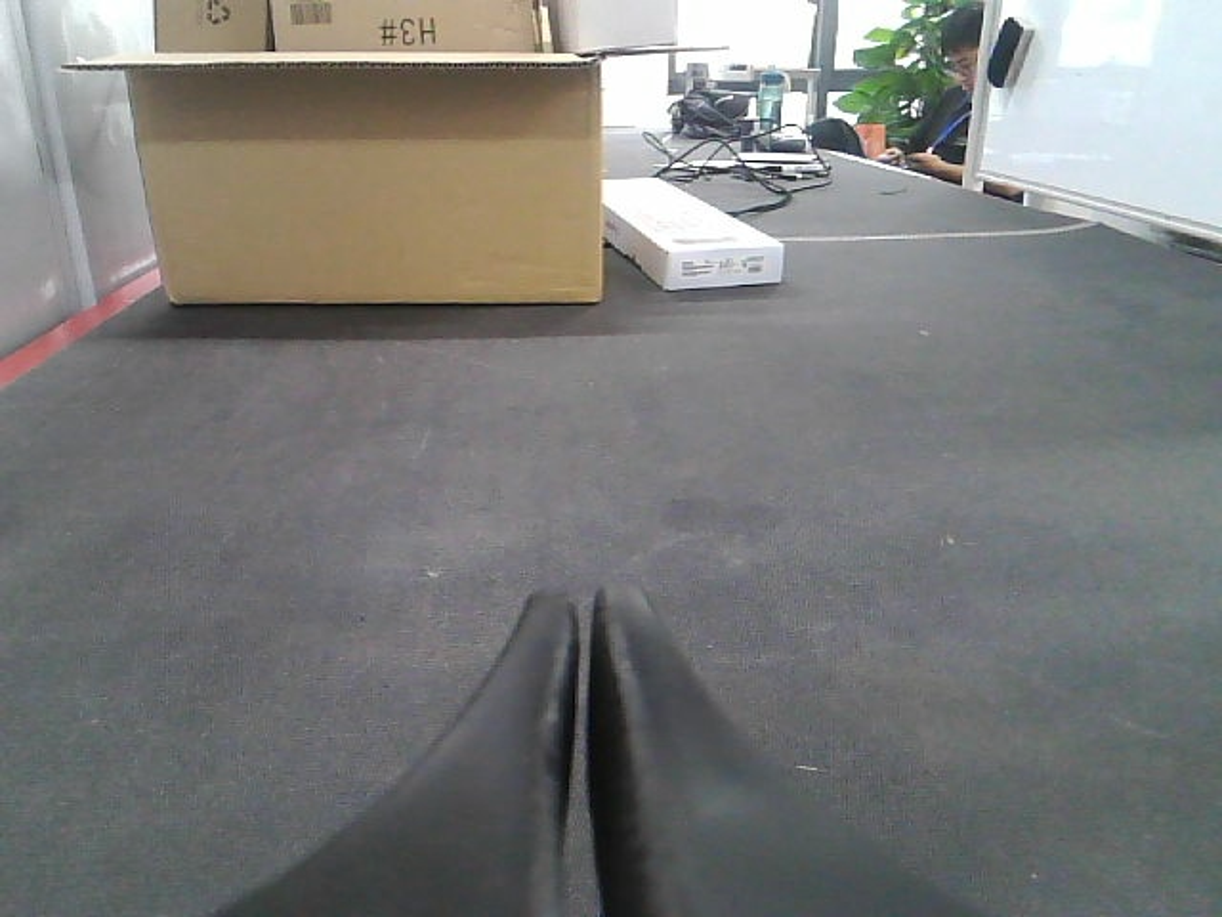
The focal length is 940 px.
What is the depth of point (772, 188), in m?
1.749
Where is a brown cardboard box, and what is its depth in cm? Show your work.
Pixel: (375, 176)
Endpoints: (144, 177), (600, 177)
Apparent size = 600 - 144 = 456 px
Real size ≈ 44.0 cm
Depth = focal length × real size / apparent size = 940 × 44.0 / 456 = 90.7 cm
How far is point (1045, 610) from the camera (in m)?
0.448
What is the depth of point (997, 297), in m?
1.007
